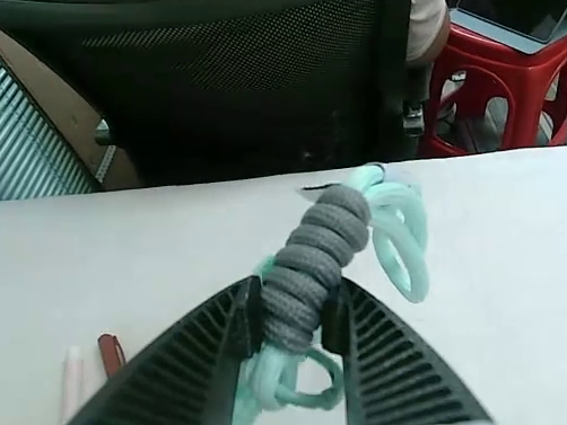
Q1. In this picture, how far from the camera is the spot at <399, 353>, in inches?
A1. I'd say 4.2 inches.

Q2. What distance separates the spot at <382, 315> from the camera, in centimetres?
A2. Estimated at 12.1 centimetres.

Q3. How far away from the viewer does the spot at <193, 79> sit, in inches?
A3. The camera is 22.7 inches from the spot at <193, 79>.

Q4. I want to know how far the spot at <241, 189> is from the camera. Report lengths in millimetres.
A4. Depth: 531 millimetres.

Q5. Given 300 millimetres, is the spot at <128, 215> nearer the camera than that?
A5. No

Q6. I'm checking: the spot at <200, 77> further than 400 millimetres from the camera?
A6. Yes

